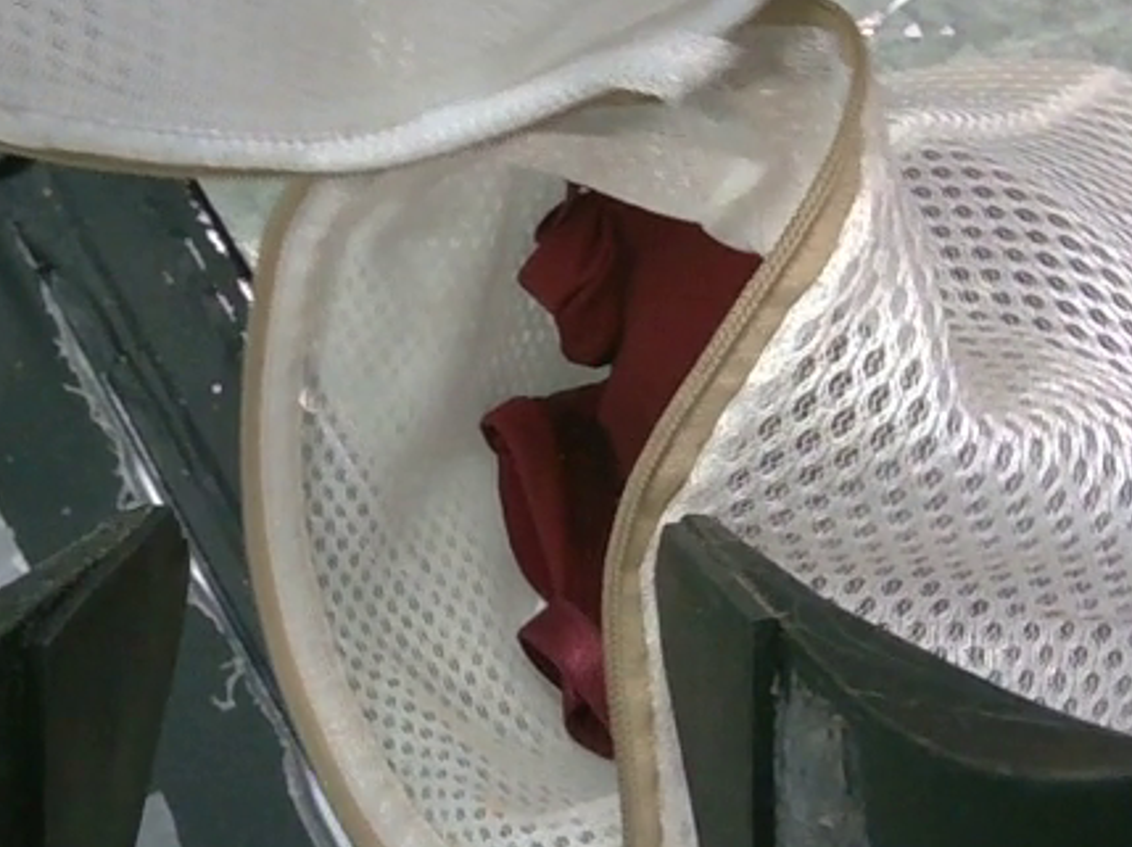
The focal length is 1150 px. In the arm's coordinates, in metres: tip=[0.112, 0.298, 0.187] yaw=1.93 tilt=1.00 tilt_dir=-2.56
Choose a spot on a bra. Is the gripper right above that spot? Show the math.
Bra: at (589, 441)
Where the gripper would land: (606, 525)
Error right in the image ~ -0.006 m
Error up in the image ~ 0.018 m
Image right, in the arm's axes = (cos(yaw), sin(yaw)) = (cos(1.93), sin(1.93)) = (-0.352, 0.936)
Image up, in the arm's axes = (-sin(yaw), cos(yaw)) = (-0.936, -0.352)
Move = error right * image right + error up * image up = -0.006 * (-0.352, 0.936) + 0.018 * (-0.936, -0.352) = (-0.015, -0.012) m
Goal = tip + move = (0.112, 0.298) + (-0.015, -0.012) = (0.097, 0.286) m
Length of the move = sqrt((-0.015)**2 + (-0.012)**2) = 0.019 m
Lined up (within 0.02 m)? 0.019 < 0.02, so yes
